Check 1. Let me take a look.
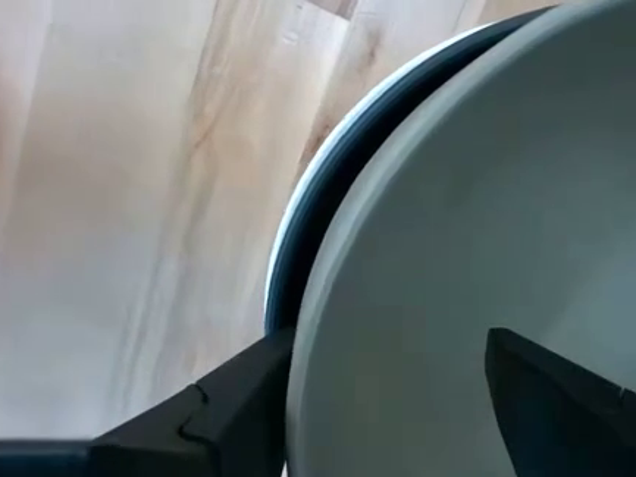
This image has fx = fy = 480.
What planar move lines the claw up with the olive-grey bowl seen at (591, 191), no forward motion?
It needs 0.047 m right and 0.033 m up.
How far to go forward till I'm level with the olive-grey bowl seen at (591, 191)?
Around 0.020 m forward.
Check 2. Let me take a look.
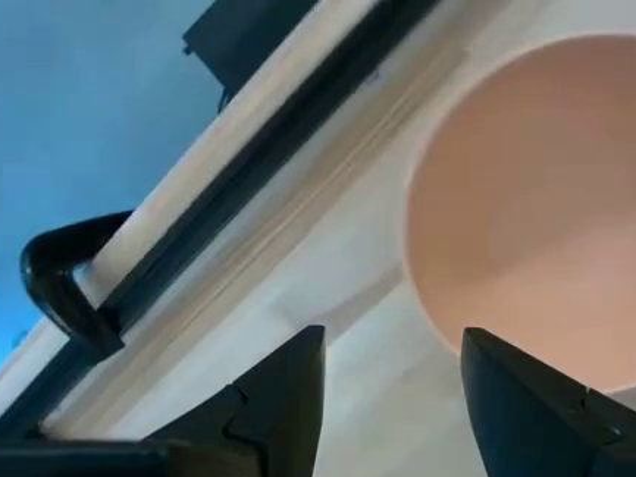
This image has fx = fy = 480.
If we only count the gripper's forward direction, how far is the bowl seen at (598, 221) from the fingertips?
Approx. 0.142 m.
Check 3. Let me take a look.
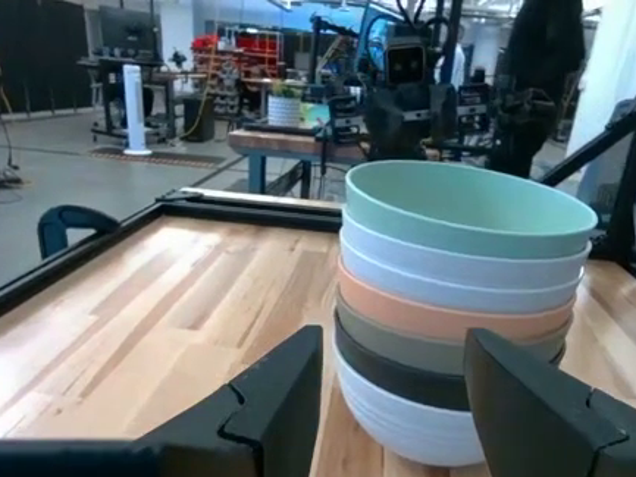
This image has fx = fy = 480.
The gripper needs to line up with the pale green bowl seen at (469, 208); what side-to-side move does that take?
Should be 0.071 m right.
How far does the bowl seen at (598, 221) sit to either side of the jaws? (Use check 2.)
My estimate is 0.113 m right.
